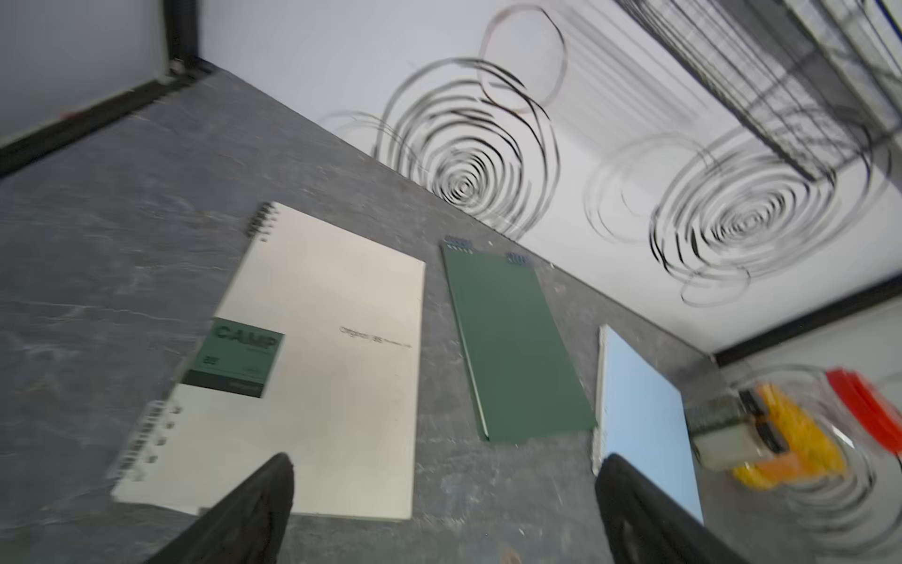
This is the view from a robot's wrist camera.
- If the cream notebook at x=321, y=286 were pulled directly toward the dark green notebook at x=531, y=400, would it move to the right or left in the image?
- Right
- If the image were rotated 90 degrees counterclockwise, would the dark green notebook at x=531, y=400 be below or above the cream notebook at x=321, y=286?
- Above
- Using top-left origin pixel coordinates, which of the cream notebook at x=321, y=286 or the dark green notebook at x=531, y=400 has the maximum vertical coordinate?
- The dark green notebook
